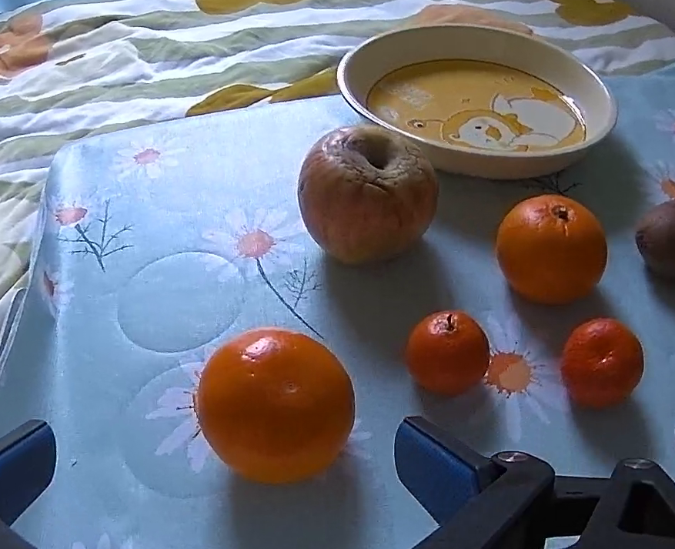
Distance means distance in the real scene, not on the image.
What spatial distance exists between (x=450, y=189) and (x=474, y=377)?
0.474 ft

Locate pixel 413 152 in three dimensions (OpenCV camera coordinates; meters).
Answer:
(0.039, -0.061, 0.284)

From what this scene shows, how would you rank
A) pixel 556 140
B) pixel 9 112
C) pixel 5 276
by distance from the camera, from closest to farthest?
pixel 556 140 → pixel 5 276 → pixel 9 112

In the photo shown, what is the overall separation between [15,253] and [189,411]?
47.9 cm

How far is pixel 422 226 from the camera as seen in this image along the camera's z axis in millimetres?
281

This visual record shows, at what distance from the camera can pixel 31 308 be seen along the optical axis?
253 mm

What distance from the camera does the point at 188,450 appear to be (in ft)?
0.764

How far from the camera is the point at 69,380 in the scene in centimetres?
25.8

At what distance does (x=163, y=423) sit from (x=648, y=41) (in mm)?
1007

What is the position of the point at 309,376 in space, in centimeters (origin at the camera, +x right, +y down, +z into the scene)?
(-1.0, 3.7, 20.6)

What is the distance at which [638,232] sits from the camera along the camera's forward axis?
28.9 centimetres

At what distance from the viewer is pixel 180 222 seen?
33.8 centimetres

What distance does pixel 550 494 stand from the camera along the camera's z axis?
92 millimetres

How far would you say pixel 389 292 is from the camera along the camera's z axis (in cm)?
29.3

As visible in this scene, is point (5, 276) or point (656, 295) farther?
point (5, 276)

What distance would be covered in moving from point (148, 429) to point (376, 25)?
90.5 cm

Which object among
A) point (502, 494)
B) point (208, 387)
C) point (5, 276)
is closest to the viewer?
point (502, 494)

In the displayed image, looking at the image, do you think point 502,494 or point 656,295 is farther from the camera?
point 656,295

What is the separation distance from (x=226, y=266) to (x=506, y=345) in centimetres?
15.4

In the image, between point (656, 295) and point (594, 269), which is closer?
point (594, 269)

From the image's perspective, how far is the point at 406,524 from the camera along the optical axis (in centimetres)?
20.9

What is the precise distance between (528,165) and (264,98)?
549 mm

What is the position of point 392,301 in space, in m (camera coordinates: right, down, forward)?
(0.028, 0.013, 0.288)
